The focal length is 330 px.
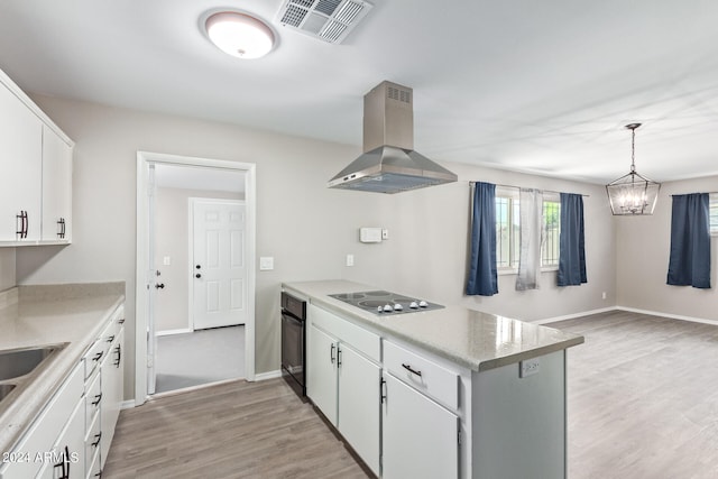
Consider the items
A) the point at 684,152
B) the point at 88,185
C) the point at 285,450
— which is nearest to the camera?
the point at 285,450

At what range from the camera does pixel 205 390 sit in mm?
3014

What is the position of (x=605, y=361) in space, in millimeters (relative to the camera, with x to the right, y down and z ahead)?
(2801, 1391, 3805)

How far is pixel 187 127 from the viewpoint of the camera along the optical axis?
296 cm

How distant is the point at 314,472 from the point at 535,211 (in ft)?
15.9

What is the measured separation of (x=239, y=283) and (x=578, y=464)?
15.3 ft

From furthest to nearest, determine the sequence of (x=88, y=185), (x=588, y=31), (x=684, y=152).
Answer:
(x=684, y=152) → (x=88, y=185) → (x=588, y=31)

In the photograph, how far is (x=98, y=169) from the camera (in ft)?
8.70

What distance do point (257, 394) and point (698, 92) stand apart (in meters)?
4.14

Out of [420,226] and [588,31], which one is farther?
[420,226]

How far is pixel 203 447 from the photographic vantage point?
7.28 feet

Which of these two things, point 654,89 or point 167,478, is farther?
point 654,89

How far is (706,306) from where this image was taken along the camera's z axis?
5543 millimetres

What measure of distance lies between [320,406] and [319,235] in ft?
5.48

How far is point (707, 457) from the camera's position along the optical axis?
84.7 inches

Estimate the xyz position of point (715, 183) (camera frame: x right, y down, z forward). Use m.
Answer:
(5.75, -0.91, 5.40)

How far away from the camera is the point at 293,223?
134 inches

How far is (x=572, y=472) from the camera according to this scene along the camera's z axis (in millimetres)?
2012

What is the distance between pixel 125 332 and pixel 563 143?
463cm

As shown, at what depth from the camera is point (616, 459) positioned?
2137 millimetres

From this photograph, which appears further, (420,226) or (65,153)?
(420,226)

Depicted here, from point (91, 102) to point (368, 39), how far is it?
7.57 feet

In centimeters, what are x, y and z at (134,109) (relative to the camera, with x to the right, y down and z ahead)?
(-186, -108, 276)
